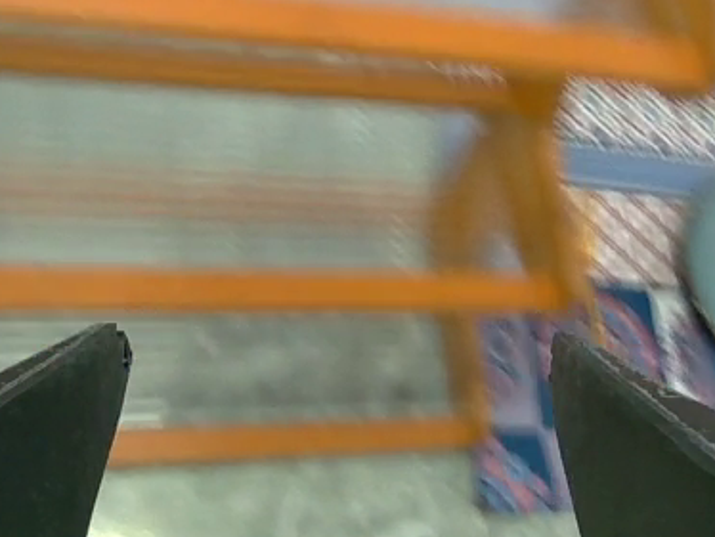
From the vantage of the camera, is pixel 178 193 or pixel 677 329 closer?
pixel 178 193

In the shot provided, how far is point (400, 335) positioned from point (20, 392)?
0.43 metres

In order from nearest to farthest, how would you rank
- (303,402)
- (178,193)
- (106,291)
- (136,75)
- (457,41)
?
1. (457,41)
2. (106,291)
3. (136,75)
4. (303,402)
5. (178,193)

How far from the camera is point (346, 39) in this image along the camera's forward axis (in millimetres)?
245

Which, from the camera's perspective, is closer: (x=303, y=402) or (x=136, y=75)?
(x=136, y=75)

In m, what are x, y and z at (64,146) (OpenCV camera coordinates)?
(-0.204, -0.085, 0.521)

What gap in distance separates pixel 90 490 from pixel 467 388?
0.38 meters

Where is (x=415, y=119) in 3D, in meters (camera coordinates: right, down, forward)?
(0.048, -0.123, 0.618)

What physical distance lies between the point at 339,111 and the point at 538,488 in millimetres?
320

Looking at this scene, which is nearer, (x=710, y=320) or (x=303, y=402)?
(x=303, y=402)

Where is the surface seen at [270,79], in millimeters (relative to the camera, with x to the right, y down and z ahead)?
(-46, -101, 397)

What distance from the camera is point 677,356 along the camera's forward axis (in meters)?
0.59

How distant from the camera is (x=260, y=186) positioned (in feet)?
1.80

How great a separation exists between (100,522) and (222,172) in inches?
9.80

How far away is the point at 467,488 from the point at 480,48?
32.8 cm

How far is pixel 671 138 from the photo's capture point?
0.69 m

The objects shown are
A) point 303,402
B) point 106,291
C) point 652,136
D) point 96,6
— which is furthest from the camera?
point 652,136

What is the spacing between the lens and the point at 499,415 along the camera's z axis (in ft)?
1.71

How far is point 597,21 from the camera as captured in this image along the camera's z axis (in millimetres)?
348

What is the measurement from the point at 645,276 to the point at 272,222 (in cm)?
30.8

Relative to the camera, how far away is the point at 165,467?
45.4 cm

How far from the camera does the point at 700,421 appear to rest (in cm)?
9.8

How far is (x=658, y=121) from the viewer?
693 millimetres
